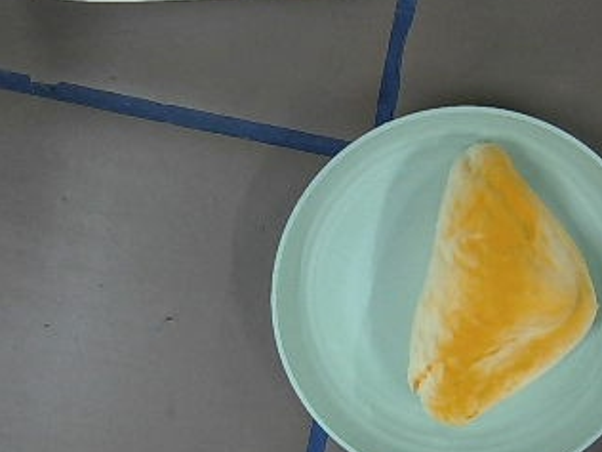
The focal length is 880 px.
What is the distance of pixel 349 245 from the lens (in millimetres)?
467

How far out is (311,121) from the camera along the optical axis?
0.472 metres

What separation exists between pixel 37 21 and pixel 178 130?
0.094m

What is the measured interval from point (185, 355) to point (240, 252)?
65 millimetres

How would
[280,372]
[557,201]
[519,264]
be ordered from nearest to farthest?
[519,264] → [557,201] → [280,372]

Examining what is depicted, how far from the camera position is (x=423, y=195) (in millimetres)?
462

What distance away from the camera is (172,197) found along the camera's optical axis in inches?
19.04

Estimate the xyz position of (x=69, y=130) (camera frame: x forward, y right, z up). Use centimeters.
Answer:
(48.6, -12.4, 5.1)

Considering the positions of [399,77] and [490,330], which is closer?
[490,330]

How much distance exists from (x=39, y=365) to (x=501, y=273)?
260 mm

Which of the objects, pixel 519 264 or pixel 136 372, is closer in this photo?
pixel 519 264

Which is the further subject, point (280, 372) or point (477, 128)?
point (280, 372)

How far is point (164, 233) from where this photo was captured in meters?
0.486

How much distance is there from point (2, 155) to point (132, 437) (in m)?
0.170

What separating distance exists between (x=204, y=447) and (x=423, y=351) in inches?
5.54

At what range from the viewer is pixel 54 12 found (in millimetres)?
480

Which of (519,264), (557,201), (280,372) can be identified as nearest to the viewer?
(519,264)

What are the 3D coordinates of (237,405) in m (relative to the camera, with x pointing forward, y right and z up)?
(0.491, -0.035, -0.099)

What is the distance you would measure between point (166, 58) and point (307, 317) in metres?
0.157

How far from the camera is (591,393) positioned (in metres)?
0.454

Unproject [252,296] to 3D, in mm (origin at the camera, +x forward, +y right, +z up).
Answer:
(484, -26, -38)

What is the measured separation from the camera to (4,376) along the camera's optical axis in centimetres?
50.3

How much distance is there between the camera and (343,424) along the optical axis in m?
0.468
